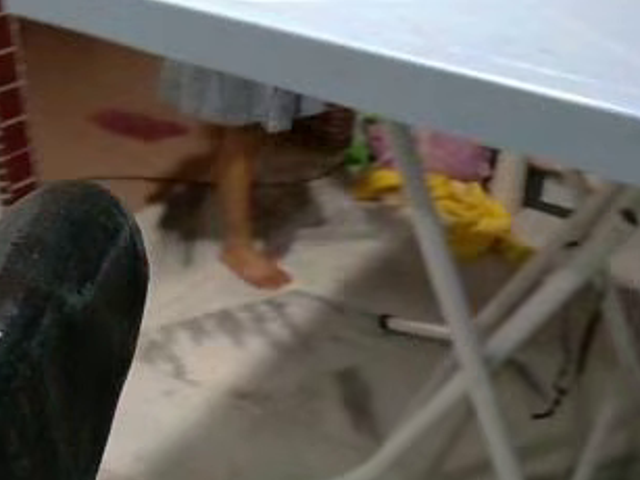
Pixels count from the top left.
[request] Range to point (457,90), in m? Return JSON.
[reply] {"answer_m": 0.486}
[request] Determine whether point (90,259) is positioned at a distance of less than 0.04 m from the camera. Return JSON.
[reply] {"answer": false}
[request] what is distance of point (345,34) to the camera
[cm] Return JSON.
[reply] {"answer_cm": 52.9}
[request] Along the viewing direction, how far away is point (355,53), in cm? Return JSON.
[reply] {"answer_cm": 51.1}
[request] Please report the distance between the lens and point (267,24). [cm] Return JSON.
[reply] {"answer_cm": 53.8}
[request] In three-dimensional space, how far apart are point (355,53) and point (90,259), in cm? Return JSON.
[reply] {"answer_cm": 44.5}
